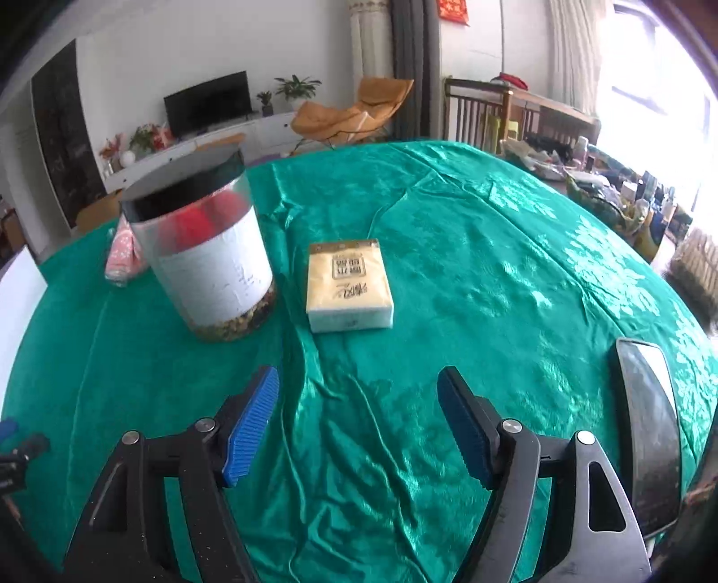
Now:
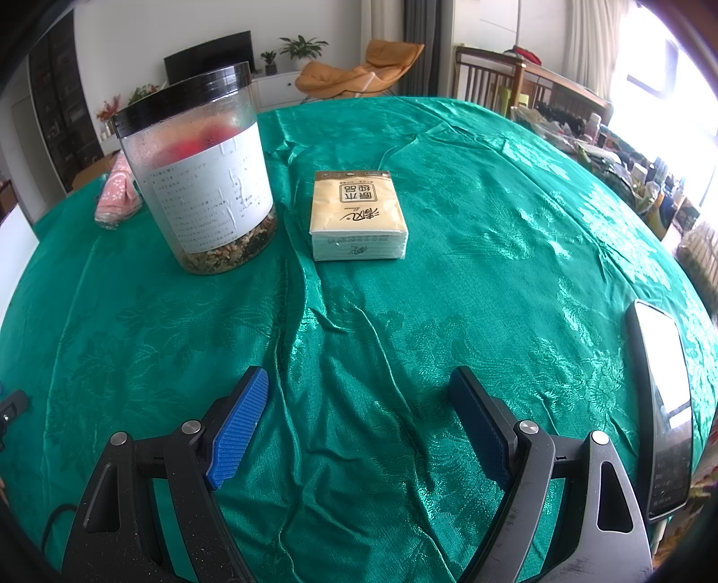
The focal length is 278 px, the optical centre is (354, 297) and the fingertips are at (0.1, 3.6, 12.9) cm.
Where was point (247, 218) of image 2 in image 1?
[251, 296]
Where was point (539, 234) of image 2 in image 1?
[521, 286]
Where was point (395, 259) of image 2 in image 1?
[384, 329]
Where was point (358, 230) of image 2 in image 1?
[349, 307]
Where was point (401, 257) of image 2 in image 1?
[389, 326]
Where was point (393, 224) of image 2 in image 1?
[380, 299]
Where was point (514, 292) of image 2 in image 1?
[494, 350]
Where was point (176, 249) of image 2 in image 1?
[186, 318]
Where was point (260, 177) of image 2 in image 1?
[259, 257]
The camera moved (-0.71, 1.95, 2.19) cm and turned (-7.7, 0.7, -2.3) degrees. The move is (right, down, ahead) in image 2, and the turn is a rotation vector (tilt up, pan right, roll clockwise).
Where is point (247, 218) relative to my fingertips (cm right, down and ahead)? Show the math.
In image 1: (251, 296)
Lens distortion: too large to triangulate
Depth ≈ 15.1 cm
Right of the camera ≈ -6.3 cm
Down from the camera ≈ -4.7 cm
From the fingertips = (right, down, depth) - fingertips = (-6.3, -4.7, 15.1) - (0.1, 3.6, 12.9) = (-6.4, -8.3, 2.2) cm
Between the fingers? no
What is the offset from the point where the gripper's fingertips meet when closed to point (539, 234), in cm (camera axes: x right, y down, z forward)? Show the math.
In image 1: (521, 286)
Lens distortion: too large to triangulate
Depth ≈ 18.2 cm
Right of the camera ≈ 14.7 cm
Down from the camera ≈ -5.0 cm
From the fingertips = (right, down, depth) - fingertips = (14.7, -5.0, 18.2) - (0.1, 3.6, 12.9) = (14.6, -8.6, 5.3) cm
Between the fingers? no
